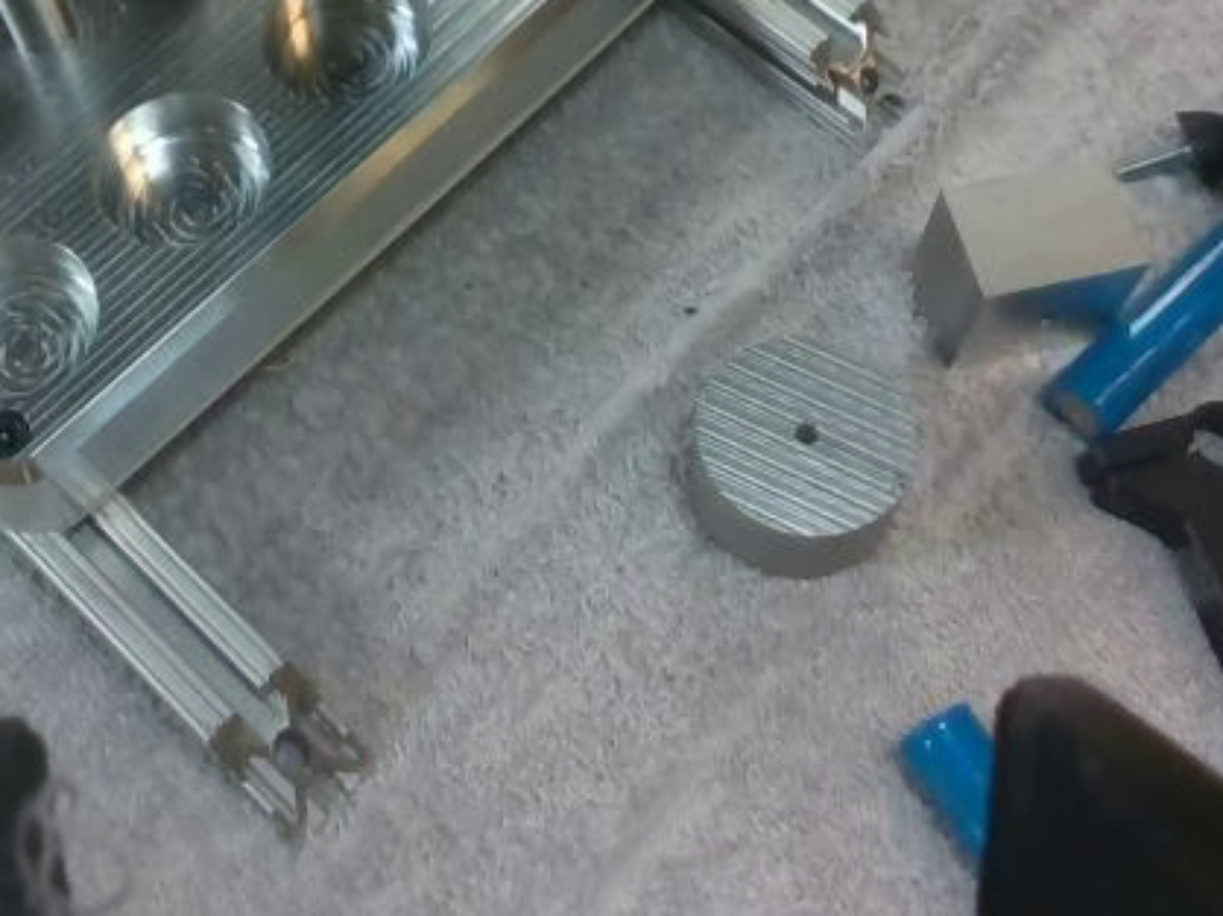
What does the small metal block at (1043,247) measure across? Answer in a sentence.
The small metal block at (1043,247) has a width of 3.5 cm.
i need the depth for the ridged metal disc at (803,437)
Answer in a sentence.
The camera sees the ridged metal disc at (803,437) at a depth of 40.1 cm.
real length of the small metal block at (1043,247)? Answer in a sentence.
The length of the small metal block at (1043,247) is about 5.1 cm.
Width of the ridged metal disc at (803,437) please. Answer in a sentence.
The width across the ridged metal disc at (803,437) works out to 4.8 cm.
Measure the straight-line distance from the black bracket at (1201,481) to the small metal block at (1043,247). Answer in a sentence.
The distance of the black bracket at (1201,481) from the small metal block at (1043,247) is about 6.4 cm.
